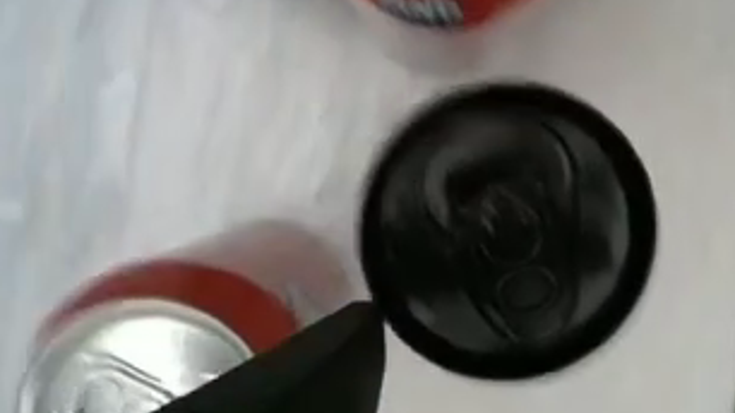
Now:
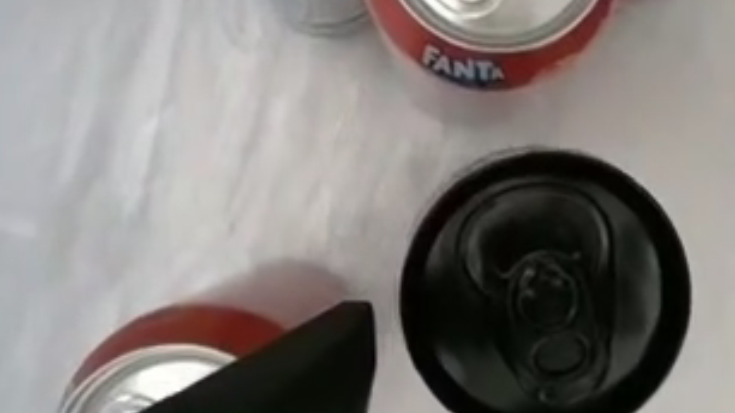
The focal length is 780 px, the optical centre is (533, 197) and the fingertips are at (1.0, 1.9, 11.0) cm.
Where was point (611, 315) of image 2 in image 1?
[577, 248]
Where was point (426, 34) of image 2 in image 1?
out of view
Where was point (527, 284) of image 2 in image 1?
[487, 218]
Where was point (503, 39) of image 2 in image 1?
out of view
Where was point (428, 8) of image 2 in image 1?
out of view
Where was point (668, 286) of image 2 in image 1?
[635, 216]
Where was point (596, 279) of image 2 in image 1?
[560, 211]
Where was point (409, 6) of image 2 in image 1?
out of view
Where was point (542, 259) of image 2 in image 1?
[502, 191]
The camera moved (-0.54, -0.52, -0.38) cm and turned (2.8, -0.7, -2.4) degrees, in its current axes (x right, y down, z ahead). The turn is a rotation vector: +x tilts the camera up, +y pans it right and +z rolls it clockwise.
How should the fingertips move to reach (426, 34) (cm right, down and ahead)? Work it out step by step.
In image 1: out of view, so can't triangulate
Depth by eye ≈ 17.5 cm
Right of the camera = (x − centre x) × depth / focal length = (426 − 533) × 17.5 / 780 = -2.4 cm
Down from the camera = (y − centre y) × depth / focal length = (34 − 197) × 17.5 / 780 = -3.7 cm
From the fingertips = (right, down, depth) − fingertips = (-2.4, -3.7, 17.5) − (1.0, 1.9, 11.0) = (-3.4, -5.6, 6.5) cm
Would the fingertips close on that exact spot? no
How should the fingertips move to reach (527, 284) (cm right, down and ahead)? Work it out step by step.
In image 1: (487, 218)
Lens distortion: small
With the camera's turn undone = (487, 218) rotated by (-2.8, 0.7, 2.4) degrees = (495, 254)
Shift in x = 495 − 527 = -32 px
Pixels from centre = 495 − 533 = -38 px
Depth = (focal length × move right − pixels from centre × move ahead) / shift = (780 × (-0.54) − (-38) × (-0.38)) / (-32) = (-421.2 − 14.44) / (-32) = -435.64 / (-32) = 13.6 cm
Right of the camera = (x − centre x) × depth / focal length = (527 − 533) × 13.6 / 780 = -0.1 cm
Down from the camera = (y − centre y) × depth / focal length = (284 − 197) × 13.6 / 780 = 1.5 cm
From the fingertips = (right, down, depth) − fingertips = (-0.1, 1.5, 13.6) − (1.0, 1.9, 11.0) = (-1.1, -0.4, 2.6) cm
Would the fingertips close on that exact spot? no
